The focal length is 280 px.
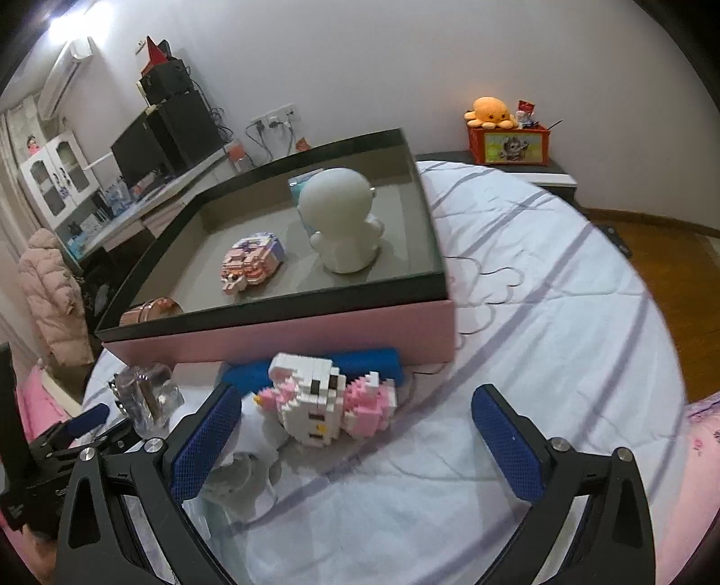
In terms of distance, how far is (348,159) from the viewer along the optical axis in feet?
0.90

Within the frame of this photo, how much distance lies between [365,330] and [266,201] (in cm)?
26.7

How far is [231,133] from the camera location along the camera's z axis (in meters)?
1.12

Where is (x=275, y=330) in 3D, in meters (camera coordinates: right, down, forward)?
(-0.037, 0.010, 0.126)

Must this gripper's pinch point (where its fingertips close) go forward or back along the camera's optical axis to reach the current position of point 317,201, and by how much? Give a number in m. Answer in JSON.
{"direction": "forward", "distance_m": 0.031}

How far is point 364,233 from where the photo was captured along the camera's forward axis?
17.8cm

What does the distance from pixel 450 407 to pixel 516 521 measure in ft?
0.21

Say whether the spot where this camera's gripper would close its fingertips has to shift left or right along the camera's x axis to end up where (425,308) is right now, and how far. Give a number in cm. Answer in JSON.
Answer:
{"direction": "right", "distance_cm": 2.7}

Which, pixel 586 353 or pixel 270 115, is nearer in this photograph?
pixel 586 353

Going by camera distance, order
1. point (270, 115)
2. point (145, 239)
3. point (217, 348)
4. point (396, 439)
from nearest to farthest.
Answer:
point (396, 439), point (217, 348), point (270, 115), point (145, 239)

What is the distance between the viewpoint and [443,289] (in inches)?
3.98

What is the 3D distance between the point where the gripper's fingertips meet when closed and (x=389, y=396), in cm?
2.2

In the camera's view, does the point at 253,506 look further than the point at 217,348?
No

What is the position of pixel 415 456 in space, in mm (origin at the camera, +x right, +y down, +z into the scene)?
(27, 65, 108)

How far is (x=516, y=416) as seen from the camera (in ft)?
0.26

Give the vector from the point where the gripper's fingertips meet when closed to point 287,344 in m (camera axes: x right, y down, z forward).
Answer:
(-0.034, -0.019, 0.004)

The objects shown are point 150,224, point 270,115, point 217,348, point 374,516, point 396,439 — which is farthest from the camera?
point 270,115

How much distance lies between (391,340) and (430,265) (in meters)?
0.07

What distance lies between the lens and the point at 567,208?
18.4 cm

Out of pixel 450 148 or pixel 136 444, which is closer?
pixel 136 444

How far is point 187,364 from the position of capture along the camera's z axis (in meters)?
0.16

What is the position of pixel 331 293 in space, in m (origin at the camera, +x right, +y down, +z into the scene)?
(-0.009, -0.006, 0.107)

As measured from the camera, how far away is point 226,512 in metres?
0.10

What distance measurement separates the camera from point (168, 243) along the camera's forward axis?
0.27 meters

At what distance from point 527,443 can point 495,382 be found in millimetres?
56

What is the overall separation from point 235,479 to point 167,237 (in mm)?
282

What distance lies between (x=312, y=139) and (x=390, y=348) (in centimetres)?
132.6
